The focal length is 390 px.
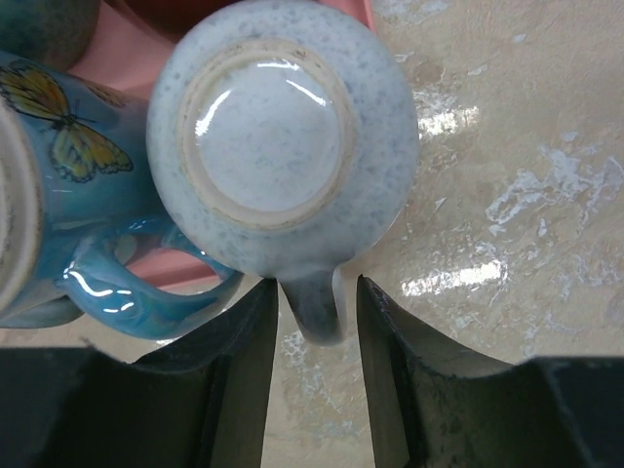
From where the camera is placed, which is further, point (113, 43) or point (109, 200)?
point (113, 43)

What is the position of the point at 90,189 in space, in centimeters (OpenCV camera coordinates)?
(-6.8, -1.5, 11.3)

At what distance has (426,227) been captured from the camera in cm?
20.0

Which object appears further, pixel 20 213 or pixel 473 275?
pixel 473 275

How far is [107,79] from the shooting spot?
0.638 ft

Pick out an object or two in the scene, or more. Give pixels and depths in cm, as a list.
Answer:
- pale speckled mug (283, 136): 11.2 cm

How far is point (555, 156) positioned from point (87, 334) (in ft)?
0.909

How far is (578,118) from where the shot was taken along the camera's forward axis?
184 mm

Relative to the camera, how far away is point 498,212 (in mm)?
195

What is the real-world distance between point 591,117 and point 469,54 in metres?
0.067

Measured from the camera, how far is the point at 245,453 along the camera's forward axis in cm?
8.6

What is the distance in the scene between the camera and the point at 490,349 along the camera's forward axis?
21.0 cm

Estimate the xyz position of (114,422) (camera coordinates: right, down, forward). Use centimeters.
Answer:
(-2.1, 1.9, 3.9)

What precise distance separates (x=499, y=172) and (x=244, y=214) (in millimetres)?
138

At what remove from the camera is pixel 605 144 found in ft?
0.608

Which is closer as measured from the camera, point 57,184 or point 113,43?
point 57,184

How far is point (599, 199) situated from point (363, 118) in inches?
5.90

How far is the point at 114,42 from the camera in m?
0.190
